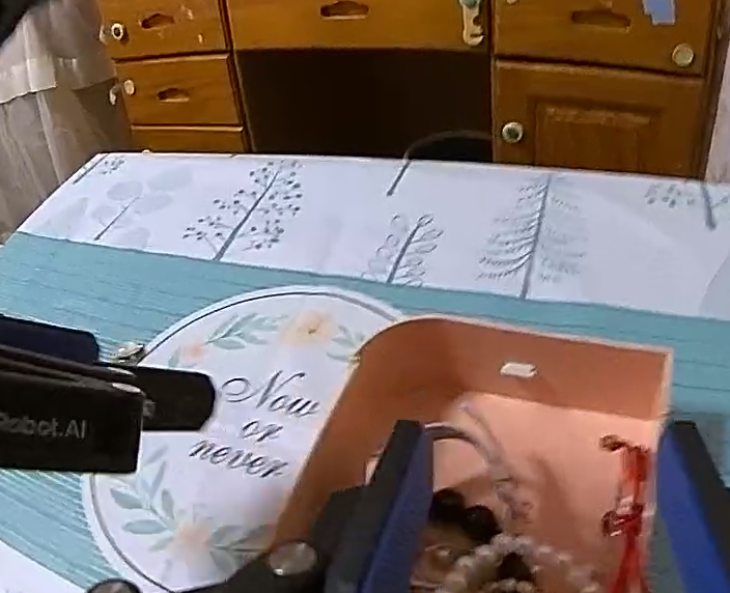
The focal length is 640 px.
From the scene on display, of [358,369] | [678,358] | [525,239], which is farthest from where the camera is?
[525,239]

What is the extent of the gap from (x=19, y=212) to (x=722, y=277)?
5.549 feet

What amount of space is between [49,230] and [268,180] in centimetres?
20.6

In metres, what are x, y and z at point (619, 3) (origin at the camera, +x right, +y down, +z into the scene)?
(0.347, -0.427, 0.792)

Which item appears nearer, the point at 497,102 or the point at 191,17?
the point at 497,102

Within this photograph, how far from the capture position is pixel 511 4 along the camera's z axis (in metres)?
0.862

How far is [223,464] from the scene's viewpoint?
0.302 meters

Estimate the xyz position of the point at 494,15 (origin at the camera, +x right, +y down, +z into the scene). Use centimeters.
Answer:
(17.9, -42.8, 88.5)

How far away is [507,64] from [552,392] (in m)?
0.774

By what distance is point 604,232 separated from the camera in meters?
0.384

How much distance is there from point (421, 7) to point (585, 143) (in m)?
0.346

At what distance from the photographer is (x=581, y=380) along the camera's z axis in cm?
26.9

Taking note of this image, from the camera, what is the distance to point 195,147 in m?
1.302

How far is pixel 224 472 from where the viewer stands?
0.979 feet

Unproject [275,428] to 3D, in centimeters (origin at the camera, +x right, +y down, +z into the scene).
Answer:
(-4.7, 6.5, 31.3)

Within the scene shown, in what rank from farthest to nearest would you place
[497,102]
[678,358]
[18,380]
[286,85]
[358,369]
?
1. [286,85]
2. [497,102]
3. [678,358]
4. [358,369]
5. [18,380]

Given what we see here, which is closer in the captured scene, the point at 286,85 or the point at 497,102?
the point at 497,102

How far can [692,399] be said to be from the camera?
27.7 centimetres

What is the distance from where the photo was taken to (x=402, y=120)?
1458 millimetres

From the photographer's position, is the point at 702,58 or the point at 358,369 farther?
the point at 702,58

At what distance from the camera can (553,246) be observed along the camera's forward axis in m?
0.382

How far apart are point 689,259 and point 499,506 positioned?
0.205 m

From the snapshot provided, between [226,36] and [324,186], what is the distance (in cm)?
77.5
